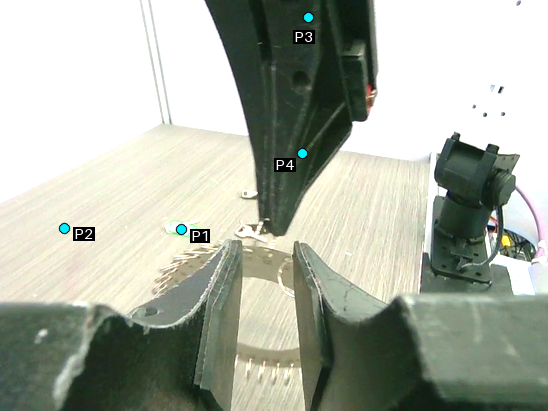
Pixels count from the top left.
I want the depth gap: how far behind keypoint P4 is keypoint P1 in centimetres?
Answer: 34 cm.
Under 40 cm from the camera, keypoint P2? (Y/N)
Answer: N.
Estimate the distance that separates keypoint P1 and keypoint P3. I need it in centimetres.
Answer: 43 cm.
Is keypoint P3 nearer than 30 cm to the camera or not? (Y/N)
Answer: Y.
